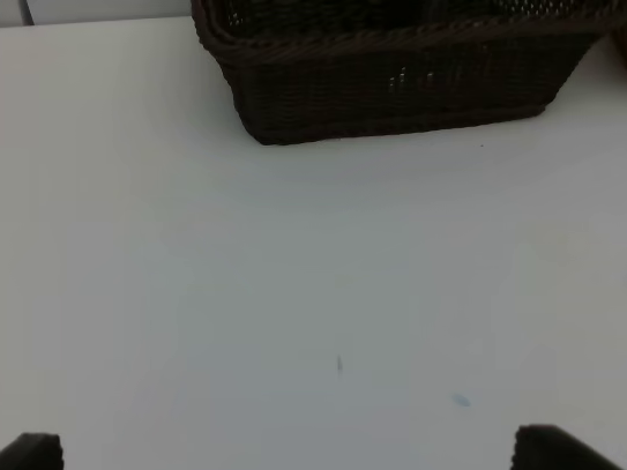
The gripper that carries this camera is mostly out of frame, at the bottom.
**Question:** Along the approach direction, how far is the dark basket at pixel (315,69) past the fingertips? (Unit: cm)
**Answer:** 38.3

**Question:** how to center the jaws on the dark basket at pixel (315,69)? left or right, up or down, how much
(Unit: cm) Use signs: + is right and up.
**Answer:** [3.1, 2.2]

